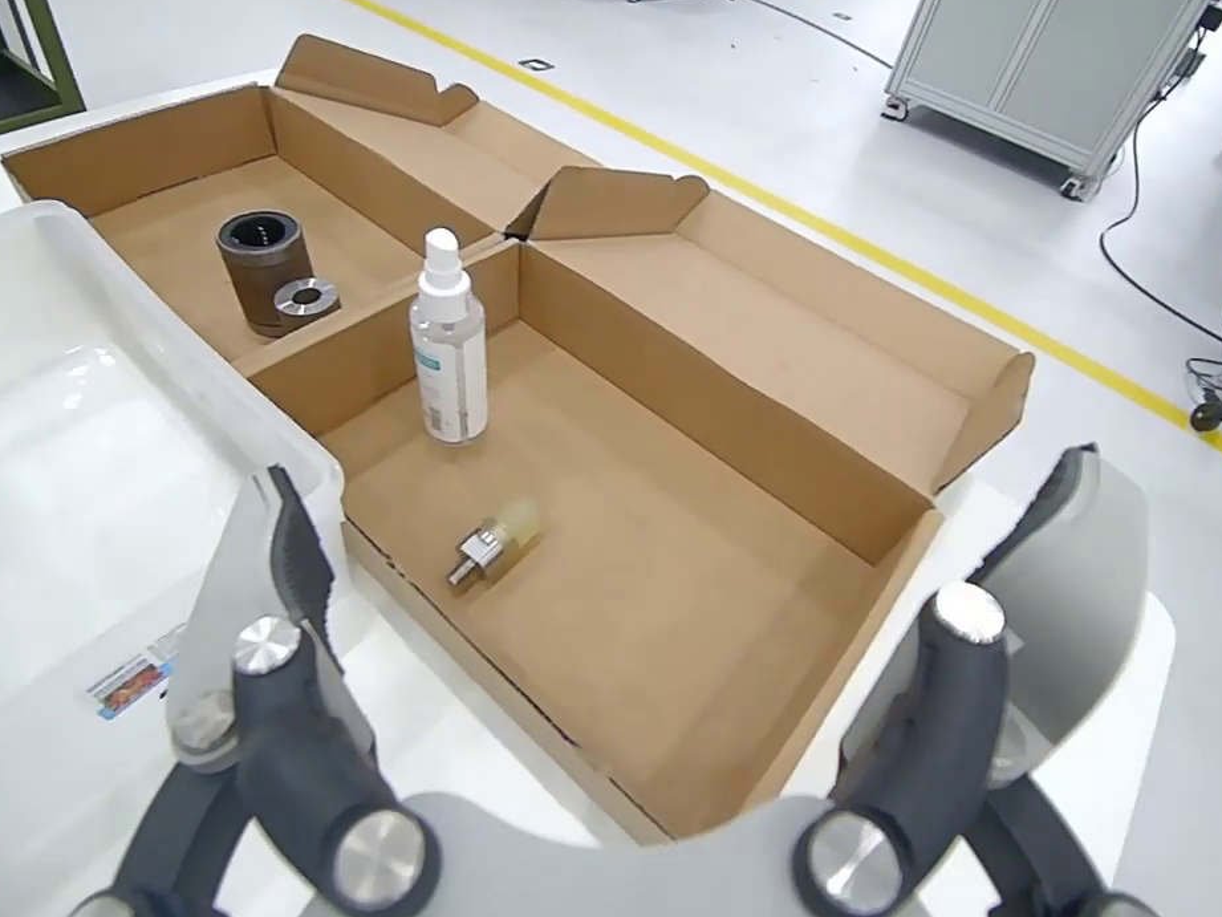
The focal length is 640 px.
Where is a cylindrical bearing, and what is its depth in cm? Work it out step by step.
Location: (263, 248)
Opposite edges: (233, 284), (308, 256)
Apparent size = sqrt((308 - 233)^2 + (284 - 256)^2) = 80 px
Actual size: about 4.8 cm
Depth = focal length * actual size / apparent size = 640 * 4.8 / 80 = 38.4 cm
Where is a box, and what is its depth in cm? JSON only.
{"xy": [735, 423], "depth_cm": 39.9}
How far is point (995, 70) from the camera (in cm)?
210.7
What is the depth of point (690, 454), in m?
0.42
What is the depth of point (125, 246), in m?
0.48
